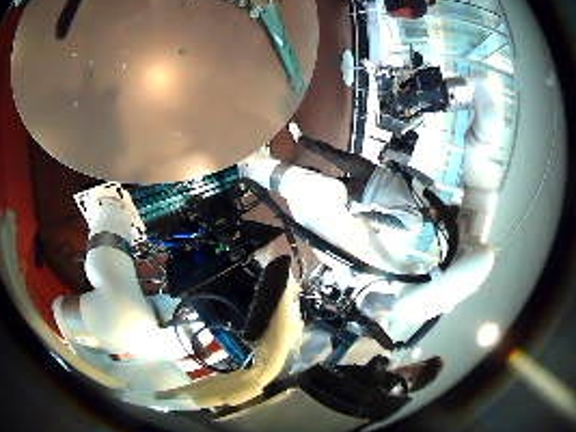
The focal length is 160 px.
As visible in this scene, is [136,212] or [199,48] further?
[136,212]

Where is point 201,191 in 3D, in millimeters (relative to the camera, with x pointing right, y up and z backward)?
(-246, 57, -433)

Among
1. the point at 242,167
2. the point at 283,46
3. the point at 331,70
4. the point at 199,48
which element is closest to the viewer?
the point at 199,48

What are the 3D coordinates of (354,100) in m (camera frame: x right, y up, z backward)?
(1.328, 1.989, -2.389)

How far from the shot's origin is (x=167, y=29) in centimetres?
10.2

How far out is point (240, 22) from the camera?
17.4 cm

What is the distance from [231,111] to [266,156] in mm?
227

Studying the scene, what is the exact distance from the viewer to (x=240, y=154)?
1.269 feet

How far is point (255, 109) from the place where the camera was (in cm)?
34.4

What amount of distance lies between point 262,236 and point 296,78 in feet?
1.632

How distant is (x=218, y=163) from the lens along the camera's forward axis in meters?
0.354

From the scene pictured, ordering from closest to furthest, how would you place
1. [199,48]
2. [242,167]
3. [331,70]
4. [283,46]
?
[199,48] < [283,46] < [242,167] < [331,70]

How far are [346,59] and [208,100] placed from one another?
2761 mm

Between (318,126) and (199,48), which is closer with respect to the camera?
(199,48)

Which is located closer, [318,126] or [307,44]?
[307,44]

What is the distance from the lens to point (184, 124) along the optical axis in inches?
9.68

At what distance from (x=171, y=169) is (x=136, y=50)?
0.244 m

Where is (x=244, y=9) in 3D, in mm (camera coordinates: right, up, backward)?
(-89, 444, -155)

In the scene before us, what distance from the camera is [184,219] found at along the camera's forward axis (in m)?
0.434

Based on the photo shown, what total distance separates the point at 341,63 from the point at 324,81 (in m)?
0.674

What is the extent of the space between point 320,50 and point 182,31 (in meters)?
2.063

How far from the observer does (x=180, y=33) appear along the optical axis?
123 mm

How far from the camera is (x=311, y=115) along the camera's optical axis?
66.69 inches
